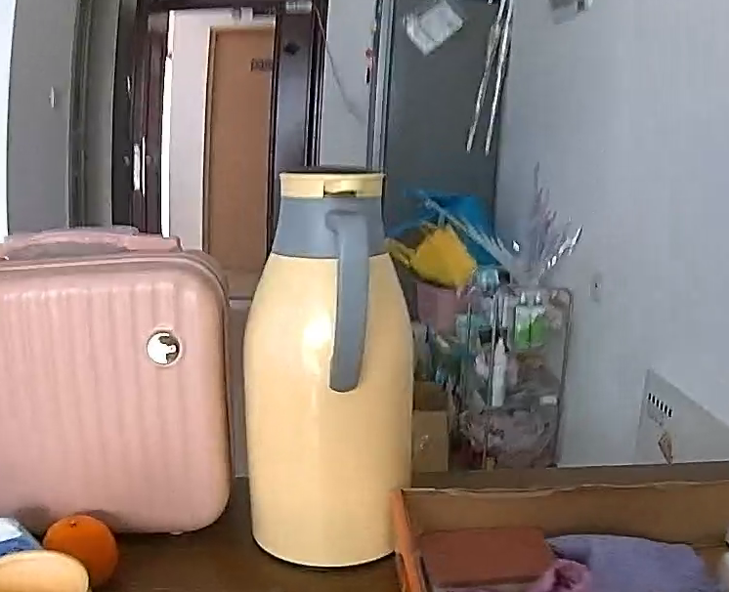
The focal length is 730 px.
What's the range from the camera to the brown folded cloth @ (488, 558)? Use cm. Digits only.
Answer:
52.6
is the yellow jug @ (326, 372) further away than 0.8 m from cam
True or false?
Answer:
False.
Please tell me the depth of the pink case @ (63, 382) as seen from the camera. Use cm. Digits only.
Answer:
55.9
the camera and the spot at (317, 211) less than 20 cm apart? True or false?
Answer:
False.
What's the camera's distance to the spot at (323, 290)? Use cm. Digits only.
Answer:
53.2
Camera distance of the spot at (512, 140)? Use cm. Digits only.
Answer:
295.3
